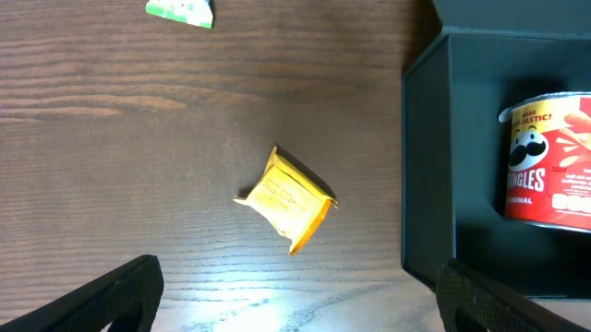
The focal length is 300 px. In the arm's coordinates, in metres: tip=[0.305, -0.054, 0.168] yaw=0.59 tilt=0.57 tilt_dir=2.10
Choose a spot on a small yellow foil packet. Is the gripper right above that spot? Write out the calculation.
Small yellow foil packet: at (286, 197)
Spot straight below the gripper: (289, 228)
Error right in the picture ≈ -0.004 m
Error up in the picture ≈ 0.025 m
Picture right, in the arm's axes = (cos(yaw), sin(yaw)) = (cos(0.59), sin(0.59)) = (0.831, 0.556)
Picture up, in the arm's axes = (-sin(yaw), cos(yaw)) = (-0.556, 0.831)
Move = error right × picture right + error up × picture up = -0.004 × (0.831, 0.556) + 0.025 × (-0.556, 0.831) = (-0.017, 0.019) m
Target = tip + move = (0.305, -0.054) + (-0.017, 0.019) = (0.288, -0.035) m
Distance to move = √((-0.017)² + 0.019²) = 0.025 m
Lined up (within 0.02 m)? 0.025 ≥ 0.02, so no
